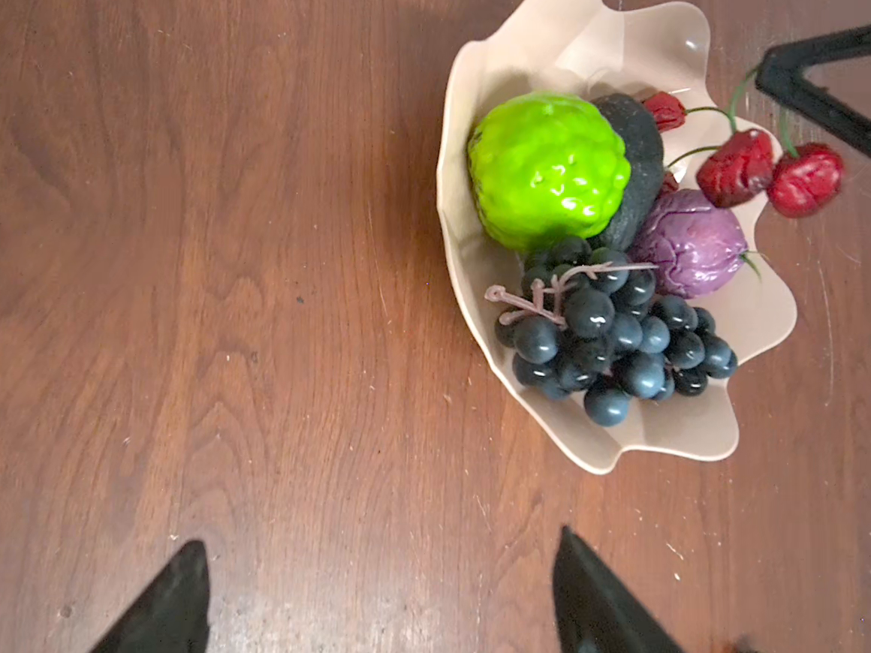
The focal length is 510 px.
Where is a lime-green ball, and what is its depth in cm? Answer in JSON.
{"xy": [550, 168], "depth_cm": 24.2}
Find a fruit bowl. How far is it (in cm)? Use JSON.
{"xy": [574, 46], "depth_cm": 31.2}
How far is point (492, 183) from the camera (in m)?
0.252
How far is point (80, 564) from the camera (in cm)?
20.8
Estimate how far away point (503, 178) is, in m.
0.249
